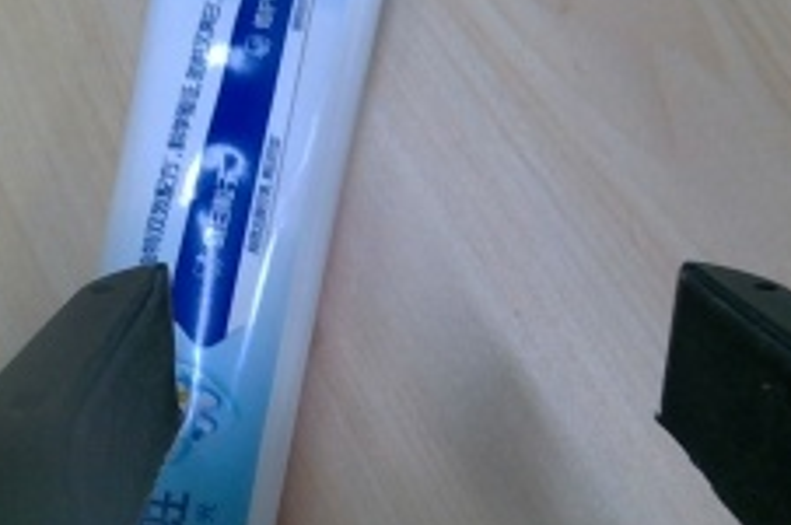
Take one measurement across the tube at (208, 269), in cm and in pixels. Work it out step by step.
Real size ≈ 3.9 cm
Opposite edges: (107, 251), (317, 290)
Apparent size = √((317 − 107)² + (290 − 251)²) = 214 px
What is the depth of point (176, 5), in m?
0.156
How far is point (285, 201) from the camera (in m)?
0.141
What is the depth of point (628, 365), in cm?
15.6
